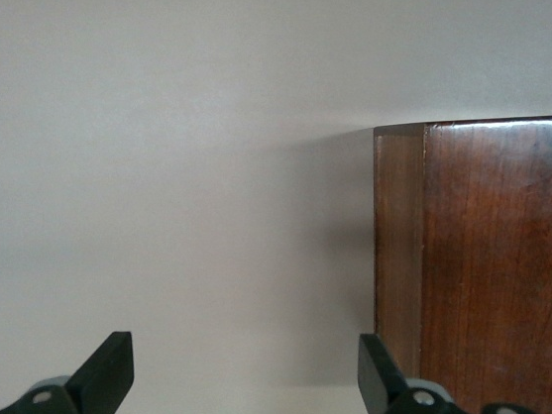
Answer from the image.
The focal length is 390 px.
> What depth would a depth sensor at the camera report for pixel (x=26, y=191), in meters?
approx. 0.588 m
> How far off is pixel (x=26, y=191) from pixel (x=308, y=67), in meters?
approx. 0.470 m
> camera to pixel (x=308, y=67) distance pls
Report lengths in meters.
approx. 0.540 m
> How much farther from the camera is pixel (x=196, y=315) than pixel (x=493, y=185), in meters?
approx. 0.267 m
